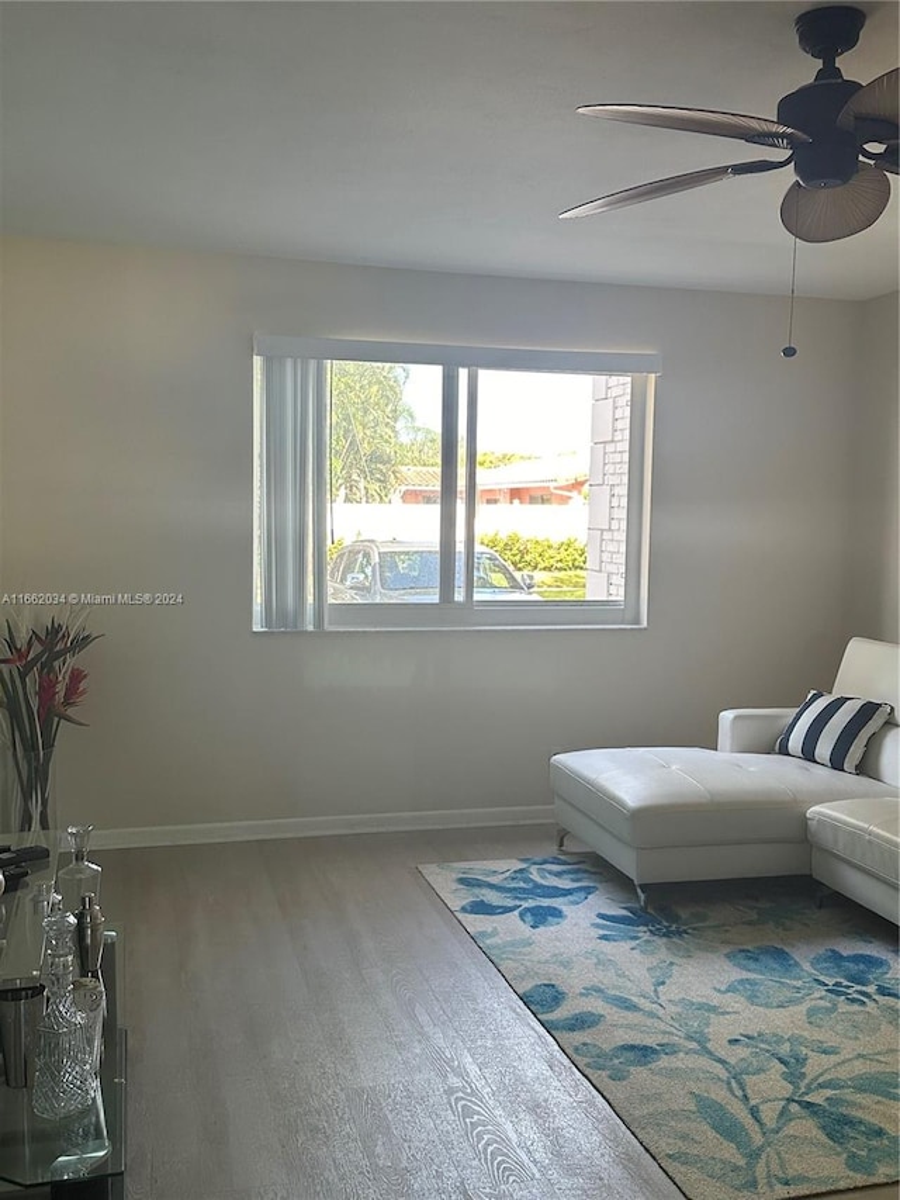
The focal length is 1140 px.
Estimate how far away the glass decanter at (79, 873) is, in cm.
300.6
